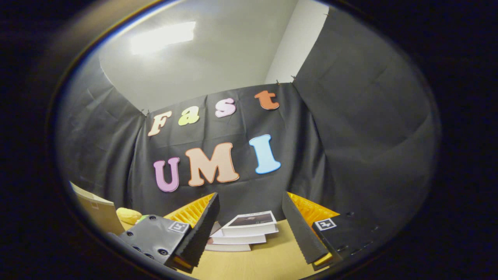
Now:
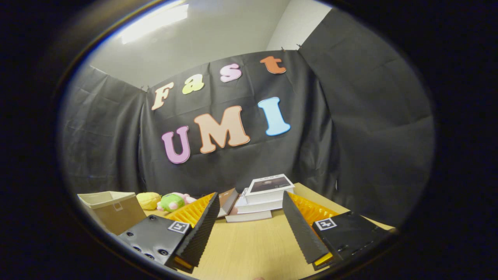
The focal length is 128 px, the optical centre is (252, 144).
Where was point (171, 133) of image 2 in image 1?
[162, 162]
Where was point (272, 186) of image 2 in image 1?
[253, 221]
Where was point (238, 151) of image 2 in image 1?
[227, 187]
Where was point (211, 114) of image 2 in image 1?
[203, 149]
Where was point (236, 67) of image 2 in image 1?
[231, 101]
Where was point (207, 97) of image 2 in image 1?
[201, 131]
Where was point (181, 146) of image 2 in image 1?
[171, 176]
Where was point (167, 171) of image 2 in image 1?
[155, 196]
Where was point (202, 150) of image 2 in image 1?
[190, 183]
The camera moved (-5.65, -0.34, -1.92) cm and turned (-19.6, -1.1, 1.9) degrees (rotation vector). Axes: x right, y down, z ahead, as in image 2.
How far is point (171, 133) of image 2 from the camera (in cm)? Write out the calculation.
Match in image 1: (162, 162)
Lens distortion: too large to triangulate
Depth by eye ≈ 95.8 cm
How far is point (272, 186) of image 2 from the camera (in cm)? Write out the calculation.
Match in image 1: (253, 221)
Lens distortion: too large to triangulate
Depth by eye ≈ 45.9 cm
